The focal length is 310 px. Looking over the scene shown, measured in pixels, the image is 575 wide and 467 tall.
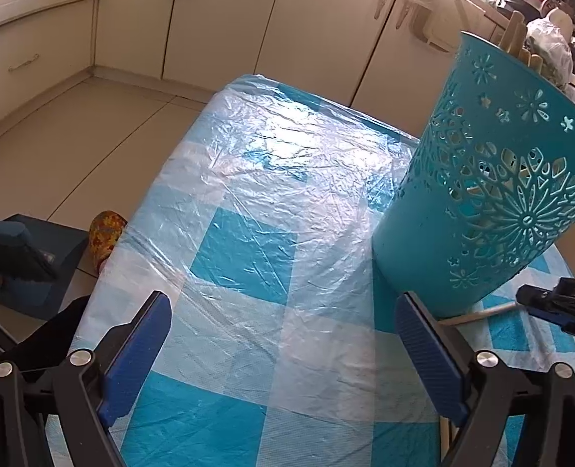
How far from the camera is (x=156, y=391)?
112 mm

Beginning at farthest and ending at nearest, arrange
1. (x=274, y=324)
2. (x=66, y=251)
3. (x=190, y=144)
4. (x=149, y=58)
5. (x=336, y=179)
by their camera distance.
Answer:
(x=149, y=58) > (x=66, y=251) > (x=336, y=179) > (x=190, y=144) > (x=274, y=324)

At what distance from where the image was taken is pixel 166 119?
98.9cm

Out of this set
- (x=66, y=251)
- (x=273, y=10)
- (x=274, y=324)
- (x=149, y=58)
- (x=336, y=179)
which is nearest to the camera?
(x=274, y=324)

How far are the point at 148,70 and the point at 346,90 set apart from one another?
79.1cm

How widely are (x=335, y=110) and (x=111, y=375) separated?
357mm

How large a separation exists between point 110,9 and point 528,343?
1.474 metres

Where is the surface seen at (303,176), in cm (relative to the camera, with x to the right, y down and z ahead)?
(1.3, -4.6, 24.8)

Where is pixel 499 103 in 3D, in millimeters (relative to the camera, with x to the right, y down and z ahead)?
(95, -56, 104)

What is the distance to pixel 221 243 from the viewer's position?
17.9 centimetres

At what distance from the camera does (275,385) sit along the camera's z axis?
0.438 feet

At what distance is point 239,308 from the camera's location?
0.156 meters

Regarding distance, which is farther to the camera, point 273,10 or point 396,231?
point 273,10

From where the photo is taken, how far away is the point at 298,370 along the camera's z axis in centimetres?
14.2

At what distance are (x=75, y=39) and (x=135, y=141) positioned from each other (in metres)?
0.575

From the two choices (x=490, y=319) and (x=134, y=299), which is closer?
(x=134, y=299)

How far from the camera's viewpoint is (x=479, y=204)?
13.0 centimetres

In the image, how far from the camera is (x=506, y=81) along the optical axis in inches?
3.77

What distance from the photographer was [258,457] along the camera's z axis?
10.7 cm

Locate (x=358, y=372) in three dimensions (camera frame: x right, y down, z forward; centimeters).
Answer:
(3.8, 7.5, 15.0)

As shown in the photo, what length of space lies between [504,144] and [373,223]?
0.446 feet

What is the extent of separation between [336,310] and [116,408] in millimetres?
133
